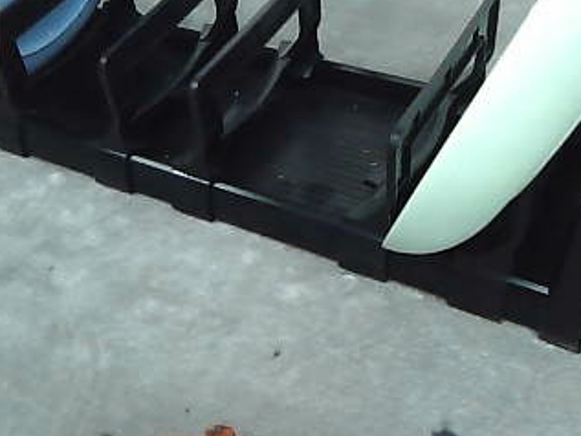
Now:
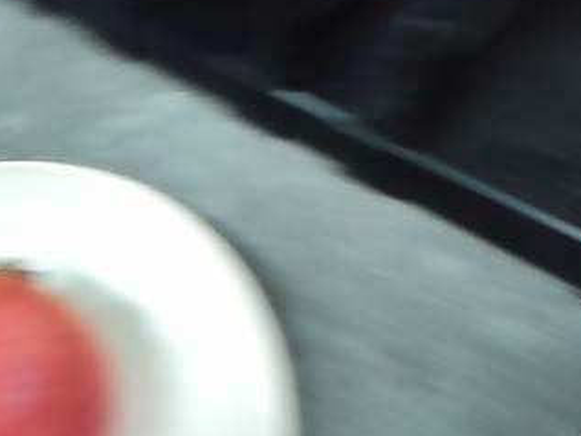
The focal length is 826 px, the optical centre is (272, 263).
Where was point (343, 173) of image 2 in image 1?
[172, 209]
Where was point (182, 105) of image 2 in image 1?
[60, 180]
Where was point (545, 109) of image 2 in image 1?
[310, 155]
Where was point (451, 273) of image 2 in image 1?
[249, 262]
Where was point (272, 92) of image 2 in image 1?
[119, 157]
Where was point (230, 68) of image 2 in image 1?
[89, 146]
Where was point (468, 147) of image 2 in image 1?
[258, 182]
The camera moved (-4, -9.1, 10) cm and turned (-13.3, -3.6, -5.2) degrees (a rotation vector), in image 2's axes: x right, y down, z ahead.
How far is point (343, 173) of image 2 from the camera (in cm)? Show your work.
Same point in image 1: (172, 209)
Lens distortion: small
With the camera's turn undone = (172, 209) rotated by (13.3, 3.6, 5.2) degrees = (236, 4)
Parallax in y = 4 − 173 = -169 px
Pixels from centre = 4 − 263 = -259 px
Depth = (focal length × move down − pixels from centre × move ahead) ÷ parallax = (826 × (-9.1) − (-259) × 10) ÷ (-169) = (-7516.6 − (-2590)) ÷ (-169) = -4926.6 ÷ (-169) = 29.2 cm
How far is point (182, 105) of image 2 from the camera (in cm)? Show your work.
Same point in image 1: (60, 180)
Lens distortion: small
With the camera's turn undone = (60, 180) rotated by (13.3, 3.6, 5.2) degrees = (122, -37)
Parallax in y = -37 − 105 = -142 px
Pixels from centre = -37 − 263 = -300 px
Depth = (focal length × move down − pixels from centre × move ahead) ÷ parallax = (826 × (-9.1) − (-300) × 10) ÷ (-142) = (-7516.6 − (-3000)) ÷ (-142) = -4516.6 ÷ (-142) = 31.8 cm
